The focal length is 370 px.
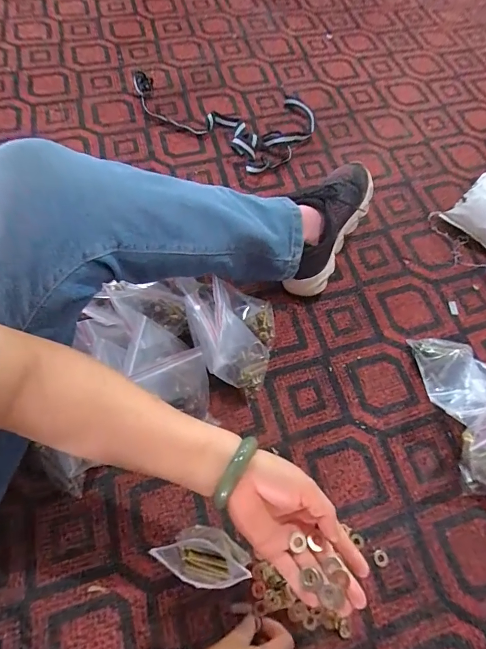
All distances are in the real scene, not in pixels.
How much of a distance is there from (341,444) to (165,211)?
1.251ft

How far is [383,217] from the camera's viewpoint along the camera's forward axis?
2.349ft

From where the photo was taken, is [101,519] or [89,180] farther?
[101,519]

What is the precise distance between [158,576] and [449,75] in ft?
3.900

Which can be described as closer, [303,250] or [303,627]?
[303,627]

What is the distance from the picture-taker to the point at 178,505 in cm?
47.2

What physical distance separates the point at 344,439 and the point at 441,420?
14.7 centimetres

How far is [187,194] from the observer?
16.83 inches

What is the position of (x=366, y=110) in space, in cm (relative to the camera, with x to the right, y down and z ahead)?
(27.5, -47.7, 83.1)

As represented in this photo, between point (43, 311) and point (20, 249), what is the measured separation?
0.060 metres

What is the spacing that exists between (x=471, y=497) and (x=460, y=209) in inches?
18.83

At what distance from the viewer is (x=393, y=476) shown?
49.8 centimetres

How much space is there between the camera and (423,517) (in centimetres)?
47.6

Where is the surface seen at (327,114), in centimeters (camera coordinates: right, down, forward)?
(18.5, -46.1, 81.6)

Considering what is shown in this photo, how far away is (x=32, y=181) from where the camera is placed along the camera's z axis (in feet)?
1.090

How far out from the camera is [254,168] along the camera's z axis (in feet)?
2.337

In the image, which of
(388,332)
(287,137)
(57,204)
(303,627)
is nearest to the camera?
(57,204)

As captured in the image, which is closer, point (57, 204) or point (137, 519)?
point (57, 204)

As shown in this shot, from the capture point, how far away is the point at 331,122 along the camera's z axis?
2.628 ft

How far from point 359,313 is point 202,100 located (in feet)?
1.971

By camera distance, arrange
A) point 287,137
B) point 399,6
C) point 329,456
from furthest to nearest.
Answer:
1. point 399,6
2. point 287,137
3. point 329,456

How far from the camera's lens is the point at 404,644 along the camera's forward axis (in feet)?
1.377

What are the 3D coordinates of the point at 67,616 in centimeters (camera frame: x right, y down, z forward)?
(-19.7, 32.6, 41.7)
